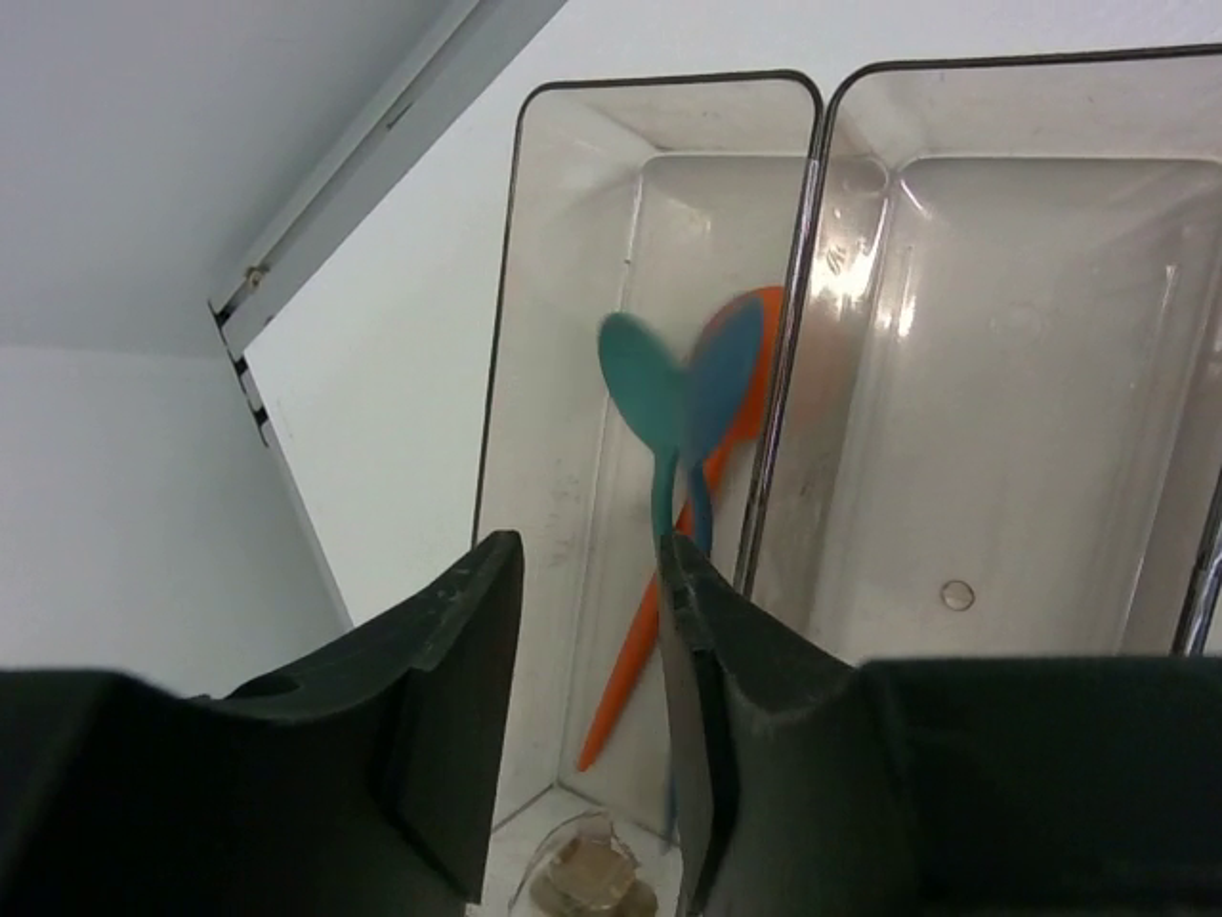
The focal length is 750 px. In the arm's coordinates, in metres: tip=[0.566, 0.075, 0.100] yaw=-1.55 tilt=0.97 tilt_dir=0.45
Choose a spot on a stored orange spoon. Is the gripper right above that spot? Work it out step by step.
Stored orange spoon: pixel (623, 698)
Where the gripper would land: (749, 514)
Offset right in the picture ≈ -0.046 m
Offset up in the picture ≈ -0.065 m
Picture right, in the arm's axes = (cos(yaw), sin(yaw)) = (cos(-1.55), sin(-1.55)) = (0.021, -1.000)
Picture up, in the arm's axes = (-sin(yaw), cos(yaw)) = (1.000, 0.021)
Move = offset right · picture right + offset up · picture up = -0.046 · (0.021, -1.000) + (-0.065) · (1.000, 0.021) = (-0.066, 0.045) m
New position = tip + move = (0.566, 0.075) + (-0.066, 0.045) = (0.500, 0.120) m
Distance to move = √((-0.066)² + 0.045²) = 0.080 m
Lined up (within 0.02 m)? 0.080 ≥ 0.02, so no
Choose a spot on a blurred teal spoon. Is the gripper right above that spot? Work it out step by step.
Blurred teal spoon: pixel (648, 392)
Where the gripper would land: (749, 514)
Offset right in the picture ≈ -0.027 m
Offset up in the picture ≈ 0.037 m
Picture right, in the arm's axes = (cos(yaw), sin(yaw)) = (cos(-1.55), sin(-1.55)) = (0.021, -1.000)
Picture up, in the arm's axes = (-sin(yaw), cos(yaw)) = (1.000, 0.021)
Move = offset right · picture right + offset up · picture up = -0.027 · (0.021, -1.000) + 0.037 · (1.000, 0.021) = (0.036, 0.028) m
New position = tip + move = (0.566, 0.075) + (0.036, 0.028) = (0.602, 0.103) m
Distance to move = √(0.036² + 0.028²) = 0.046 m
Lined up (within 0.02 m)? 0.046 ≥ 0.02, so no
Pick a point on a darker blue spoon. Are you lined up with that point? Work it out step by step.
Darker blue spoon: pixel (730, 363)
Where the gripper would land: (749, 514)
Offset right in the picture ≈ 0.001 m
Offset up in the picture ≈ 0.043 m
Picture right, in the arm's axes = (cos(yaw), sin(yaw)) = (cos(-1.55), sin(-1.55)) = (0.021, -1.000)
Picture up, in the arm's axes = (-sin(yaw), cos(yaw)) = (1.000, 0.021)
Move = offset right · picture right + offset up · picture up = 0.001 · (0.021, -1.000) + 0.043 · (1.000, 0.021) = (0.043, 0.000) m
New position = tip + move = (0.566, 0.075) + (0.043, 0.000) = (0.609, 0.075) m
Distance to move = √(0.043² + 0.000²) = 0.043 m
Lined up (within 0.02 m)? 0.043 ≥ 0.02, so no
